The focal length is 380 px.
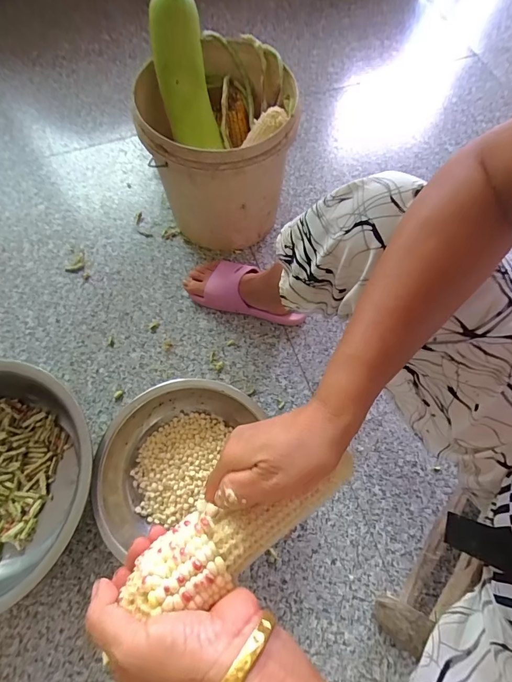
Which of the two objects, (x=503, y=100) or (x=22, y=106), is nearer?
(x=22, y=106)

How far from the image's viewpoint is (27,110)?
3.032 feet

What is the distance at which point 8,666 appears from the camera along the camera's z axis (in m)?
0.527

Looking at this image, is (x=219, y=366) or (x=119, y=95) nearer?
(x=219, y=366)

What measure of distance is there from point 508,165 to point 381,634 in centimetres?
62.1

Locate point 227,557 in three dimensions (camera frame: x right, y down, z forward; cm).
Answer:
(-1.8, 13.9, 24.1)

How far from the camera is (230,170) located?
1.816 ft

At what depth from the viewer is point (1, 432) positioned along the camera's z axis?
614mm

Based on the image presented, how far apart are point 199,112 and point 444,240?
49.5 cm

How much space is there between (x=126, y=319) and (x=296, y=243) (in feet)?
1.382

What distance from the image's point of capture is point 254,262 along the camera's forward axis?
0.777 metres

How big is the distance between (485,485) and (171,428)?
451mm

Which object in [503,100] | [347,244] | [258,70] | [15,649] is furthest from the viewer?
[503,100]

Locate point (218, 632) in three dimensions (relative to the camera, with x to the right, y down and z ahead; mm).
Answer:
(-21, 161, 207)

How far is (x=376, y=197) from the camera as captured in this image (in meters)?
0.311

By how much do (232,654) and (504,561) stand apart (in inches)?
9.98

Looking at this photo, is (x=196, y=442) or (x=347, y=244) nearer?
(x=347, y=244)

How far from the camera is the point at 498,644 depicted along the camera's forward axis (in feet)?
1.060

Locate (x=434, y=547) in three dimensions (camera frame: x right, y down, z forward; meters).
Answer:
(0.258, 0.299, 0.544)

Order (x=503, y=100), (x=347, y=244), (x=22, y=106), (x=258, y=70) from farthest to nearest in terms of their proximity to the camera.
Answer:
(x=503, y=100) → (x=22, y=106) → (x=258, y=70) → (x=347, y=244)

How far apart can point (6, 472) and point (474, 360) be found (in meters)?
0.685

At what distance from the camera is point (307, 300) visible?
0.480 meters

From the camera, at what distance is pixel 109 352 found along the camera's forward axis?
69.6cm
